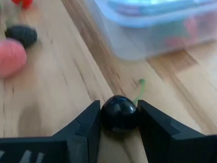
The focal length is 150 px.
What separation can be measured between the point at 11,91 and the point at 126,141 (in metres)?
0.10

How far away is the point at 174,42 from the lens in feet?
0.42

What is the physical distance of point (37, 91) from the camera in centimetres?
12.1

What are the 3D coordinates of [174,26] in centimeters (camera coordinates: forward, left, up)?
(10.7, -4.7, 4.0)

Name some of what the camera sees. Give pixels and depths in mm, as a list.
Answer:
- small dark cherry (118, 115): 91 mm
- dark berry (21, 34): 132 mm

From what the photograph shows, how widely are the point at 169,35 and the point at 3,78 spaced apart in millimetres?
144

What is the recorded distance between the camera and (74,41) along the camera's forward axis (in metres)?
0.15

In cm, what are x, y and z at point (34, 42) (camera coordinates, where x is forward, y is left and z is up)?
(14.8, 7.5, 4.0)

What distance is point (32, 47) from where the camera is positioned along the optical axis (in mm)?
148

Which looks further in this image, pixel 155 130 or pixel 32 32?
pixel 32 32

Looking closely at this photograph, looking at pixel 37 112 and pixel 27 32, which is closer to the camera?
pixel 37 112

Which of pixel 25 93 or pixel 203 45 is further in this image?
pixel 203 45

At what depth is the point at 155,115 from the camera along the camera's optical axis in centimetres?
8.0

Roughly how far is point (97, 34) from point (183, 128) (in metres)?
0.12

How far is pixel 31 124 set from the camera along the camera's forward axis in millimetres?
106

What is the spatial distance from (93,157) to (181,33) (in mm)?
112

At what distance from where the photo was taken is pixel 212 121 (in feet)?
0.35

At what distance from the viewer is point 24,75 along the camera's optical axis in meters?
0.13
